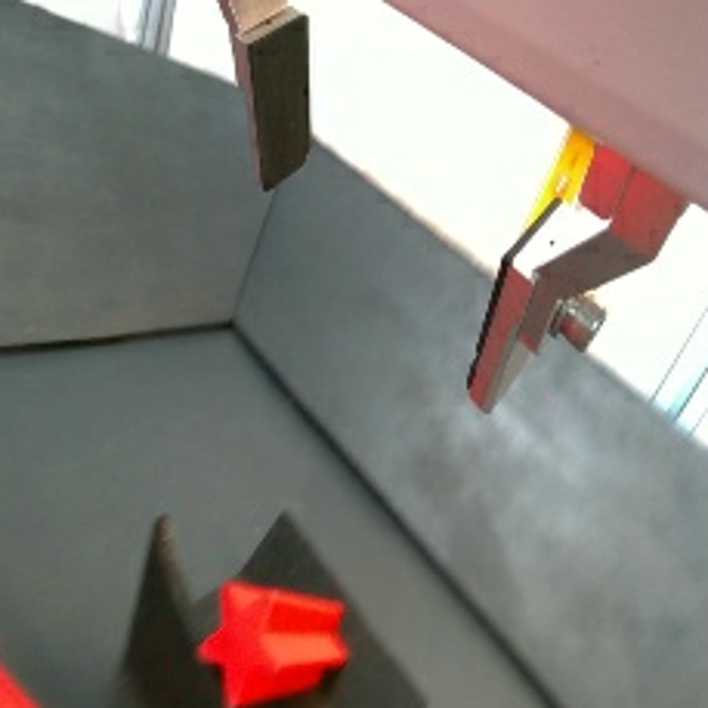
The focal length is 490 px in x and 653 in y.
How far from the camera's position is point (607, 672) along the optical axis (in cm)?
34.3

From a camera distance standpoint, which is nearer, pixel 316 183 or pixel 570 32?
pixel 570 32

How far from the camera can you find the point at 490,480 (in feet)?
1.33

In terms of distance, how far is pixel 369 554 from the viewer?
14.71 inches

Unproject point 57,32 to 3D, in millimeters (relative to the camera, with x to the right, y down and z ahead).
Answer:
(-245, -199, 390)

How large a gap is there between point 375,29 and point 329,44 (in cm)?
7.6

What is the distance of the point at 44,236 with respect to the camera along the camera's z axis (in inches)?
14.51

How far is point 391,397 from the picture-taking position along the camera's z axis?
0.45m

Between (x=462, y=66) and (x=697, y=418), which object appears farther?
(x=462, y=66)

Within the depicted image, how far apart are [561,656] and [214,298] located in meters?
0.39

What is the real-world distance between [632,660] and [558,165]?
0.34m

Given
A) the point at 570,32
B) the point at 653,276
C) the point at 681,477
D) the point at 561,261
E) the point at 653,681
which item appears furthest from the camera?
the point at 653,276

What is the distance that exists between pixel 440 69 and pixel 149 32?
595 millimetres

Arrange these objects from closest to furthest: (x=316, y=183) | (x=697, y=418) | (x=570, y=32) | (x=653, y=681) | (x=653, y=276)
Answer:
1. (x=570, y=32)
2. (x=653, y=681)
3. (x=697, y=418)
4. (x=653, y=276)
5. (x=316, y=183)

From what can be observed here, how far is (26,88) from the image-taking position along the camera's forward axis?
0.37 metres

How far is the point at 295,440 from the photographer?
1.417ft

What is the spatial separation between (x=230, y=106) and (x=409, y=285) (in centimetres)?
24.9

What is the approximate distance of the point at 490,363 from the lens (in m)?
0.12

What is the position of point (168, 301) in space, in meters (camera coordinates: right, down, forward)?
(-0.174, -0.037, 0.449)

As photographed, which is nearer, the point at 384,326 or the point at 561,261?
the point at 561,261

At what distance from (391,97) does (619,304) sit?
329 mm

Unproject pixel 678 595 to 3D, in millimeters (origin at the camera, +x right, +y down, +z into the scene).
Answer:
(238, 133, 356)

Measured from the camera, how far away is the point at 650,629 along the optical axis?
350 mm
